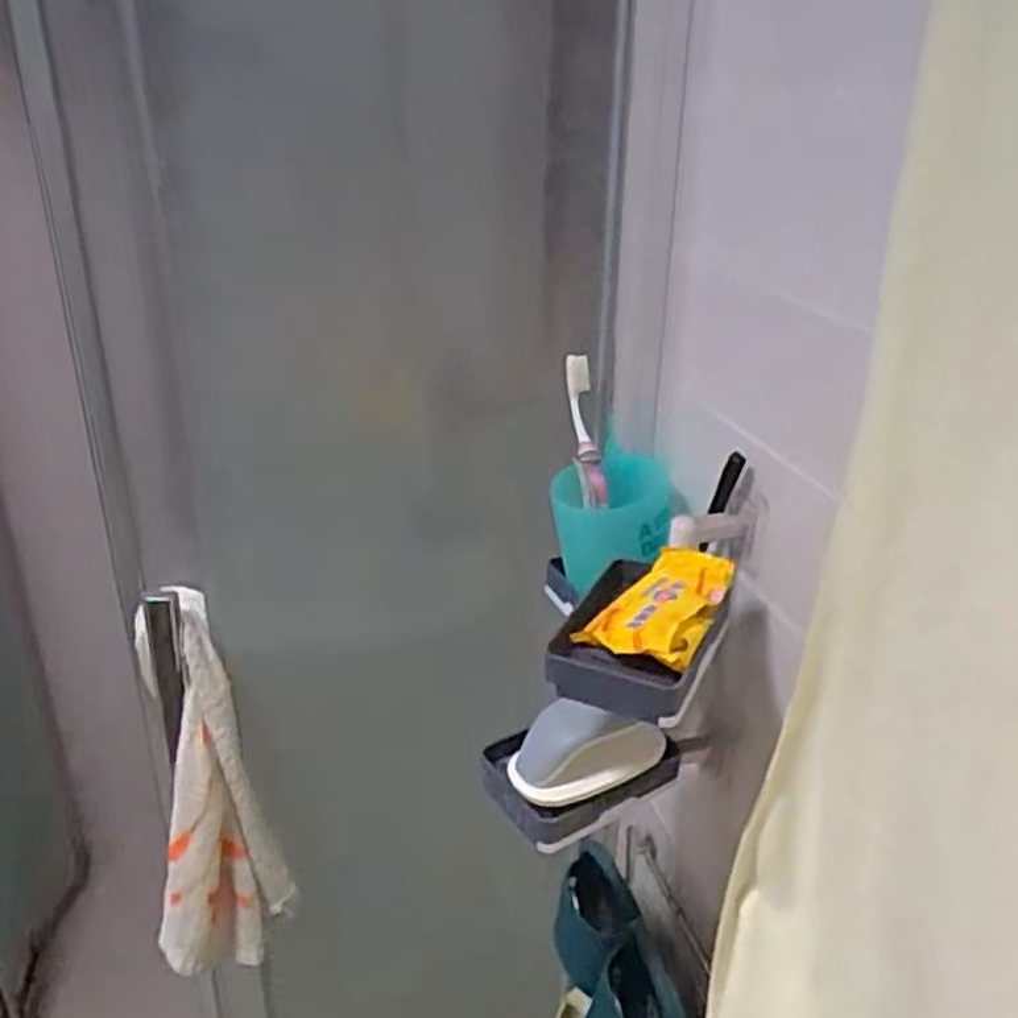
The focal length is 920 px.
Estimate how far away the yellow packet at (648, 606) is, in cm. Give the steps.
Opposite edges: (570, 639), (734, 566)
Real size across the line of sight ≈ 11.4 cm
Size in pixels = √((734 - 570)² + (639 - 566)²) = 180 px
Depth = focal length × real size / size in pixels = 920 × 11.4 / 180 = 58.3 cm
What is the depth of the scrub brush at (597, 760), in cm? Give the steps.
Opposite edges: (510, 756), (664, 756)
Real size across the line of sight ≈ 10.4 cm
Size in pixels = 664 - 510 = 154 px
Depth = focal length × real size / size in pixels = 920 × 10.4 / 154 = 62.1 cm
